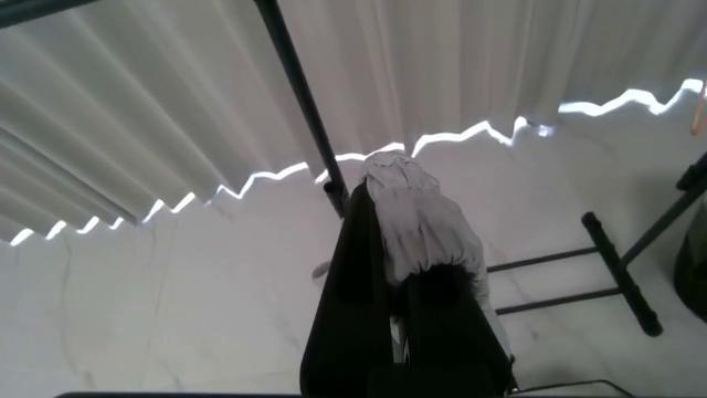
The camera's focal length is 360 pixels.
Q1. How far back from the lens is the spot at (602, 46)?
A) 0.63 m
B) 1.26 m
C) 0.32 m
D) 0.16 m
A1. B

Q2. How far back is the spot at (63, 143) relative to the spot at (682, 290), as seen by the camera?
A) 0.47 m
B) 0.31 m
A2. B

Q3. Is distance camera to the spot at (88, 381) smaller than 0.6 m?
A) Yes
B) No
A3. B

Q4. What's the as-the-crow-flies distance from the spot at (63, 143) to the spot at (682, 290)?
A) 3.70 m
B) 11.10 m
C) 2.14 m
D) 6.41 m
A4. C

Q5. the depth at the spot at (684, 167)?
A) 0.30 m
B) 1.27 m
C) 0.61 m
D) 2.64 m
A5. B

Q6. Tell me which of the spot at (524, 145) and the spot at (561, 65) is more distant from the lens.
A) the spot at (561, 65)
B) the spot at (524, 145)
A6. B

